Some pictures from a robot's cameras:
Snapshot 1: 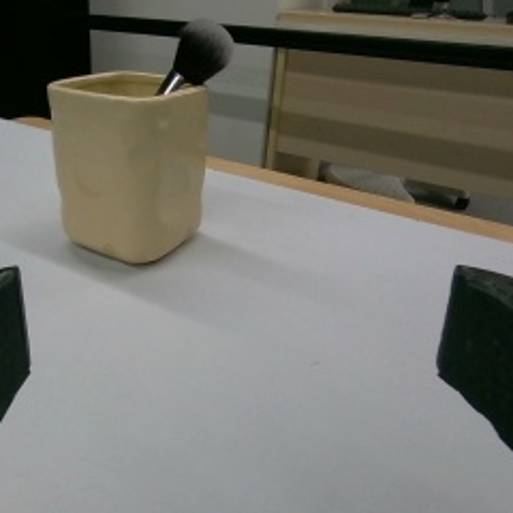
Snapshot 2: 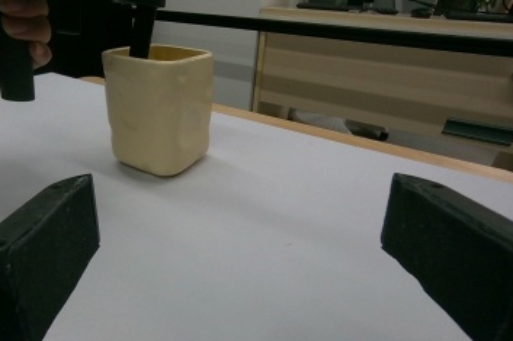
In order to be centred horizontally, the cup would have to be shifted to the right.
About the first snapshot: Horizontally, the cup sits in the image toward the left.
